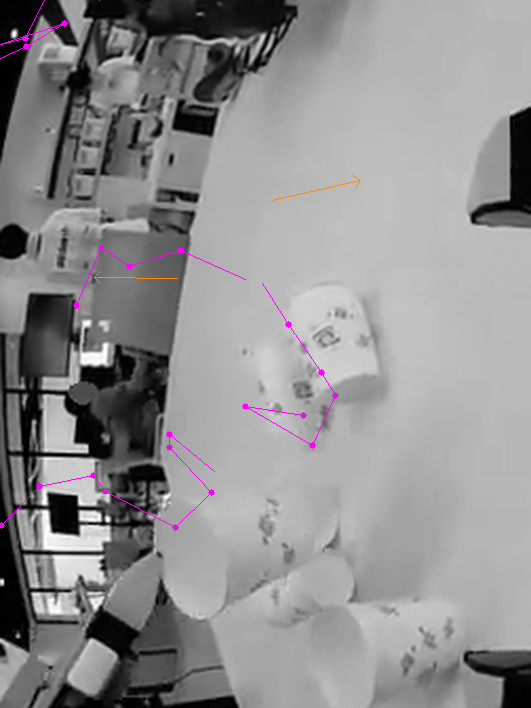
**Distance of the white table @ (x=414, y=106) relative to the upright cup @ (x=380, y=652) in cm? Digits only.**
41

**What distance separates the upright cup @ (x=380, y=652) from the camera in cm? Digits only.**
19

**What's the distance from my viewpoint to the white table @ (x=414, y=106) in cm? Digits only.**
33

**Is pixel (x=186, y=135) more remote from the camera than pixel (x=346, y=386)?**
Yes.

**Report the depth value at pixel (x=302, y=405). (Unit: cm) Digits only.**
39

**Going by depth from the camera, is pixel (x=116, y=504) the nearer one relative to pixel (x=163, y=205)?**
No.

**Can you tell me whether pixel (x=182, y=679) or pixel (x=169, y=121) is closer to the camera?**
pixel (x=169, y=121)

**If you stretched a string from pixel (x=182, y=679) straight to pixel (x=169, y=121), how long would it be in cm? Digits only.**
501

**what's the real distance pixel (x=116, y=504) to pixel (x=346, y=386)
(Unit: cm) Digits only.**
493

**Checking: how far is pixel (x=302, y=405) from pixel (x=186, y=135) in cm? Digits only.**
270

